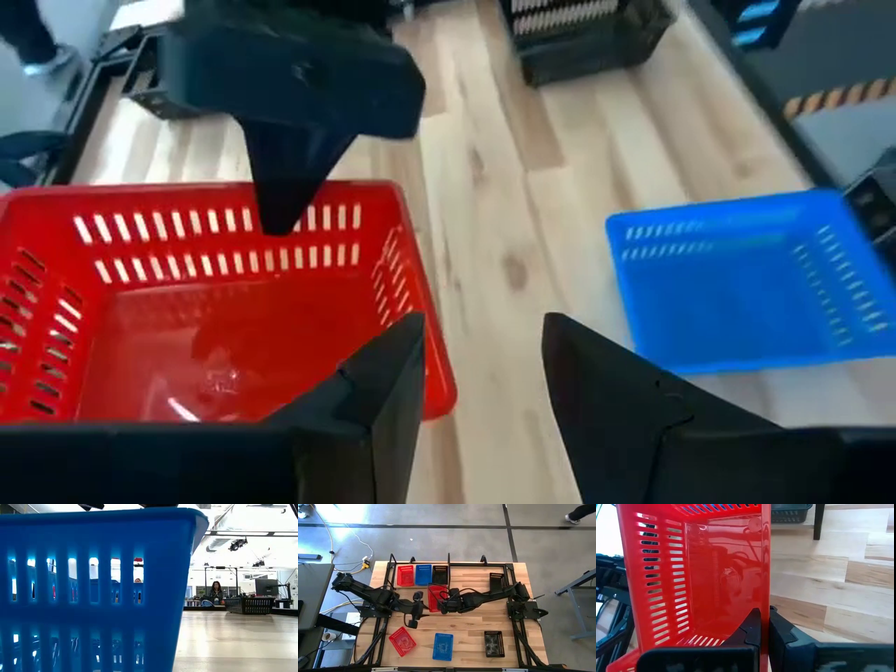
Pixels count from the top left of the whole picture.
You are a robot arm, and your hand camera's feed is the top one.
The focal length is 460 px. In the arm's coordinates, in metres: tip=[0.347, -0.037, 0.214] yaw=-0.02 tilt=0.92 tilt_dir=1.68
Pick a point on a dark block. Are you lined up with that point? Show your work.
Dark block: pixel (287, 84)
Going straight down, the gripper lands at: (526, 466)
Gap right in the picture ≈ -0.060 m
Gap up in the picture ≈ 0.081 m
Picture right, in the arm's axes = (cos(yaw), sin(yaw)) = (cos(-0.02), sin(-0.02)) = (1.000, -0.020)
Picture up, in the arm's axes = (-sin(yaw), cos(yaw)) = (0.020, 1.000)
Move = gap right × picture right + gap up × picture up = -0.060 × (1.000, -0.020) + 0.081 × (0.020, 1.000) = (-0.058, 0.082) m
New position = tip + move = (0.347, -0.037) + (-0.058, 0.082) = (0.289, 0.045) m
Length of the move = √((-0.058)² + 0.082²) = 0.100 m
Lined up (within 0.02 m)? 0.100 ≥ 0.02, so no
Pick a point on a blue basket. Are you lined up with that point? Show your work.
Blue basket: pixel (757, 280)
Going straight down, the gripper lands at: (526, 466)
Gap right in the picture ≈ 0.184 m
Gap up in the picture ≈ 0.122 m
Picture right, in the arm's axes = (cos(yaw), sin(yaw)) = (cos(-0.02), sin(-0.02)) = (1.000, -0.020)
Picture up, in the arm's axes = (-sin(yaw), cos(yaw)) = (0.020, 1.000)
Move = gap right × picture right + gap up × picture up = 0.184 × (1.000, -0.020) + 0.122 × (0.020, 1.000) = (0.186, 0.118) m
New position = tip + move = (0.347, -0.037) + (0.186, 0.118) = (0.533, 0.081) m
Length of the move = √(0.186² + 0.118²) = 0.220 m
Lined up (within 0.02 m)? 0.220 ≥ 0.02, so no
